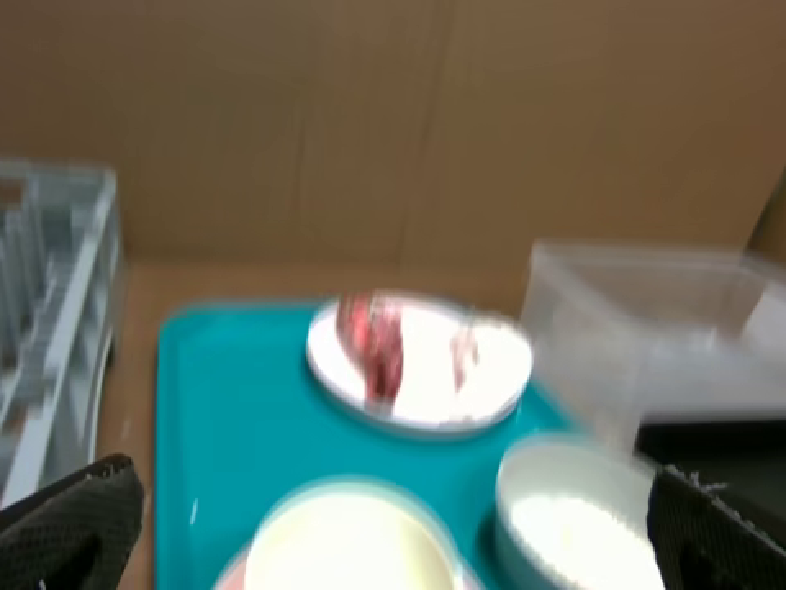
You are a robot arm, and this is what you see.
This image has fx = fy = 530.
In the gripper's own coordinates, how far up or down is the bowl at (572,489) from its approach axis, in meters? down 0.195 m
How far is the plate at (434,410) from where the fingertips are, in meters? 0.326 m
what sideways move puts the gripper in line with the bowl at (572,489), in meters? right 0.115 m
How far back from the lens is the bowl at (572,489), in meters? 0.348 m
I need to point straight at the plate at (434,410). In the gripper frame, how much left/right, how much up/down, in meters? right 0.029 m, down 0.190 m
